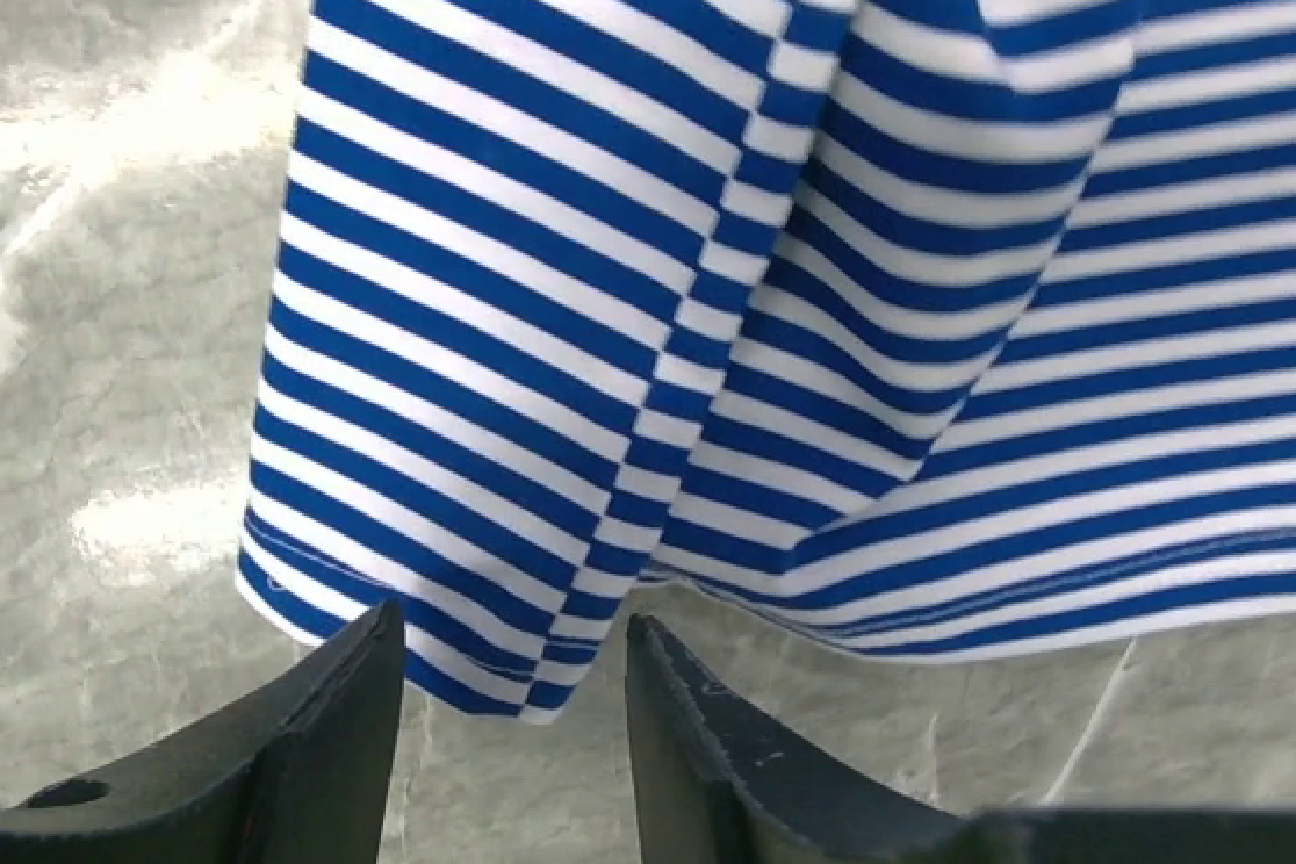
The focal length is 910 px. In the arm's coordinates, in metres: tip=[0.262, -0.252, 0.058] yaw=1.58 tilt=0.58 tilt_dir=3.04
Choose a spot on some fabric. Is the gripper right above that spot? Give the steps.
Fabric: at (839, 384)
Going straight down, the gripper lands at: (511, 590)
Gap right in the image ≈ 0.056 m
Gap up in the image ≈ 0.037 m
Image right, in the arm's axes = (cos(yaw), sin(yaw)) = (cos(1.58), sin(1.58)) = (-0.009, 1.000)
Image up, in the arm's axes = (-sin(yaw), cos(yaw)) = (-1.000, -0.009)
Move = gap right · image right + gap up · image up = 0.056 · (-0.009, 1.000) + 0.037 · (-1.000, -0.009) = (-0.038, 0.056) m
New position = tip + move = (0.262, -0.252) + (-0.038, 0.056) = (0.224, -0.196) m
Distance to move = √((-0.038)² + 0.056²) = 0.068 m
Lined up (within 0.02 m)? 0.068 ≥ 0.02, so no
